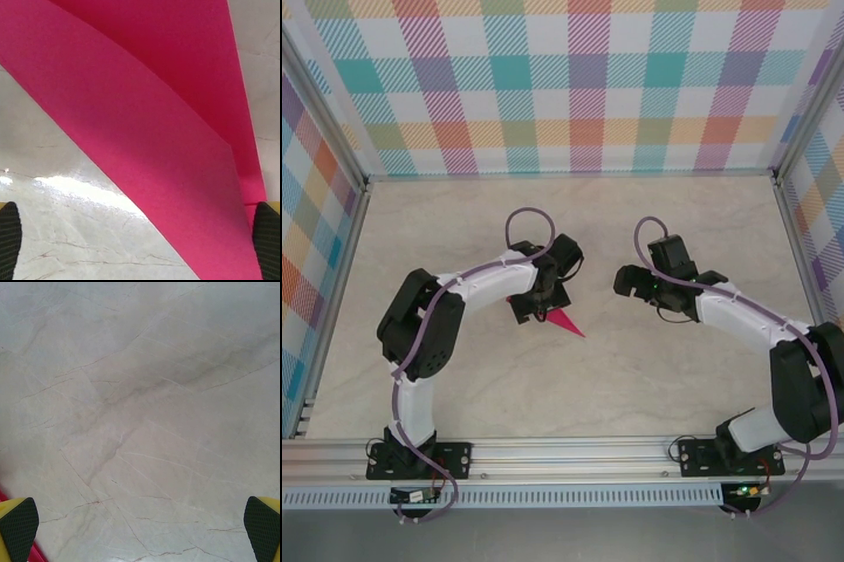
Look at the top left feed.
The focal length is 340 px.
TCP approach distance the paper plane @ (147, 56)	29 millimetres
